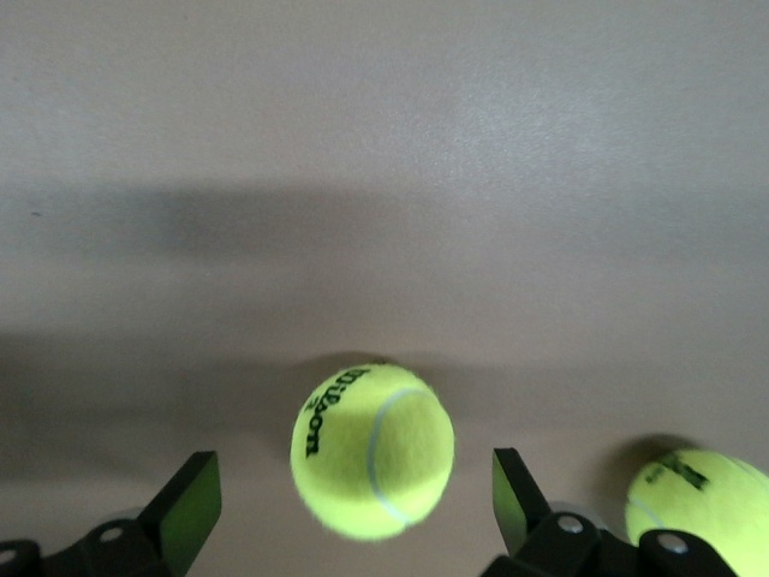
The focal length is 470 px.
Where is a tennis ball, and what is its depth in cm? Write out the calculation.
Position in the image: (373, 444)
Edge pixels: (327, 380), (415, 522)
Size in pixels = √((415 - 327)² + (522 - 380)²) = 167 px
Physical size ≈ 6.1 cm
Depth = focal length × physical size / size in pixels = 470 × 6.1 / 167 = 17.2 cm
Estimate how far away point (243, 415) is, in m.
0.217
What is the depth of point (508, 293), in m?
0.208
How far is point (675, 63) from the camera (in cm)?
18.8
